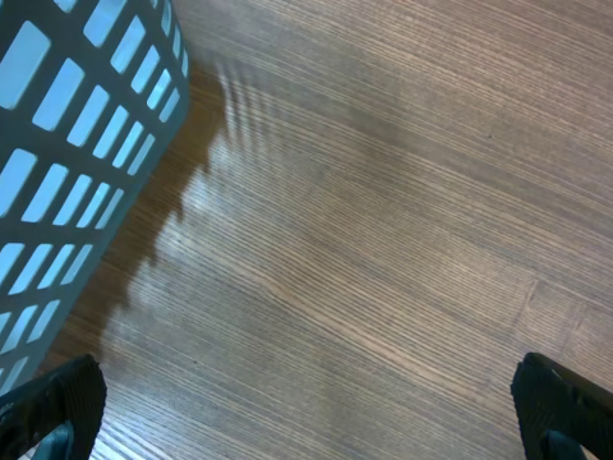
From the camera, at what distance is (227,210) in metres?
0.291

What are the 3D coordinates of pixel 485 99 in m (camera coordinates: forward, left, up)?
(0.295, -0.129, 0.094)

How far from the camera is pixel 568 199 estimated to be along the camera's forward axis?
0.937 ft

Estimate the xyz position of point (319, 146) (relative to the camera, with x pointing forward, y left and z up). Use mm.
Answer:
(294, -10, 59)

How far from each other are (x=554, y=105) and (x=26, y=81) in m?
0.315

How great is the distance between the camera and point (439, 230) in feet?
0.937

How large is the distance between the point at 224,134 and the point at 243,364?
0.160m

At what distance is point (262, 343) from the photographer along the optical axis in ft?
0.919

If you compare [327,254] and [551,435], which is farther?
[327,254]

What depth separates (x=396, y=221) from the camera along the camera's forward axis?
0.941ft

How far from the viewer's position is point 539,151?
290 mm

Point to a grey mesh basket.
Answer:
(5,168)

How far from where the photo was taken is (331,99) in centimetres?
29.8

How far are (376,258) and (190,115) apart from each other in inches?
6.56

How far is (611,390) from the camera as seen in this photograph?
27.1 centimetres

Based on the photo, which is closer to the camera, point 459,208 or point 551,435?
point 551,435

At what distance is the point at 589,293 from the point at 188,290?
27.4 centimetres

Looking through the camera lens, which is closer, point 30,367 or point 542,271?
point 30,367
